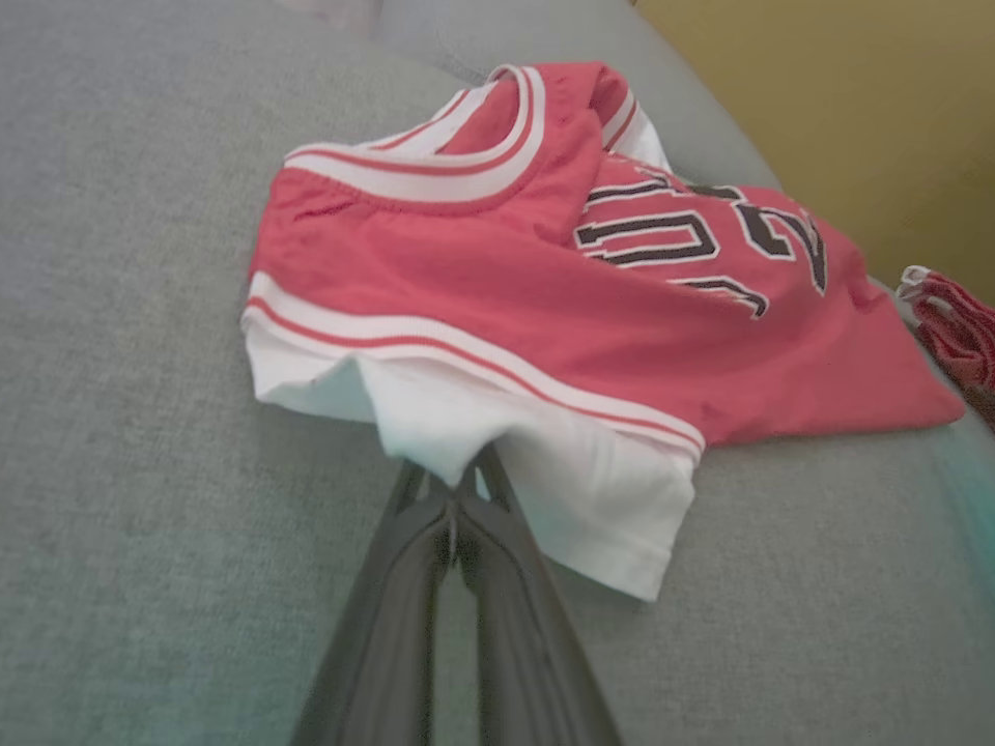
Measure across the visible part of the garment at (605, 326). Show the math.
Physical span ≈ 23.7 cm
Endpoints: (289, 155), (802, 433)
Apparent span = sqrt((802 - 289)^2 + (433 - 155)^2) = 583 px
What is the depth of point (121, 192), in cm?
15.6
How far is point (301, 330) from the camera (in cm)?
14.3
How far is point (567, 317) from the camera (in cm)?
18.5
